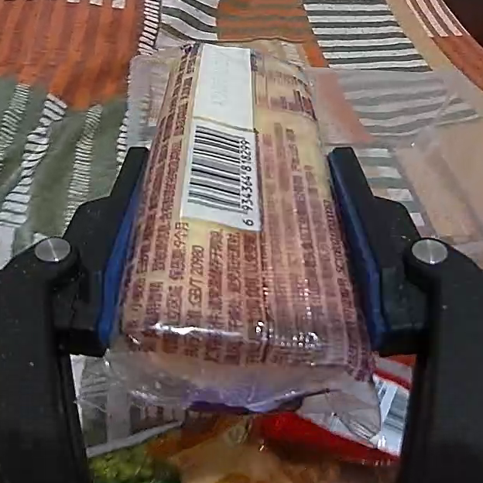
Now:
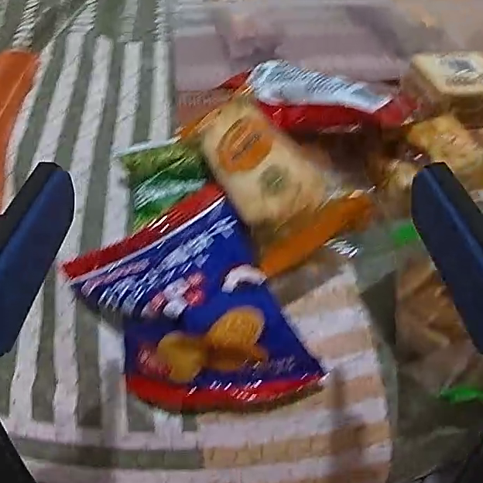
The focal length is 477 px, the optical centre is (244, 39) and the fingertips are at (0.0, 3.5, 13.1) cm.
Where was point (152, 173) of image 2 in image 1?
out of view
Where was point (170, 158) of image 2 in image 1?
[138, 476]
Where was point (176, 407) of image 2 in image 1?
out of view
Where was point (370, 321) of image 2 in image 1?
out of view
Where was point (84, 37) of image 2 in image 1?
[15, 235]
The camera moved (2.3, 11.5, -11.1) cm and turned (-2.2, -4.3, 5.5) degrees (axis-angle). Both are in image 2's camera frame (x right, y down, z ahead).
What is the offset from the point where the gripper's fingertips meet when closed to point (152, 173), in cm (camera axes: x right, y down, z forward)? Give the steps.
Same point in image 1: out of view, so can't triangulate
Depth by eye: about 25.2 cm
Right of the camera: about -5.1 cm
Down from the camera: about 7.4 cm
Offset = (right, down, depth) - fingertips = (-5.1, 7.4, 25.2) - (0.0, 3.5, 13.1) = (-5.1, 3.9, 12.1) cm
Would closing now pinch that exact spot? no
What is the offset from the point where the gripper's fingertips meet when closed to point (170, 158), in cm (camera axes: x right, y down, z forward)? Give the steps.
Same point in image 1: (138, 476)
Lens distortion: too large to triangulate
Depth by eye: about 25.3 cm
Right of the camera: about -4.1 cm
Down from the camera: about 6.5 cm
Offset = (right, down, depth) - fingertips = (-4.1, 6.5, 25.3) - (0.0, 3.5, 13.1) = (-4.1, 3.0, 12.2) cm
Would closing now pinch that exact spot? no
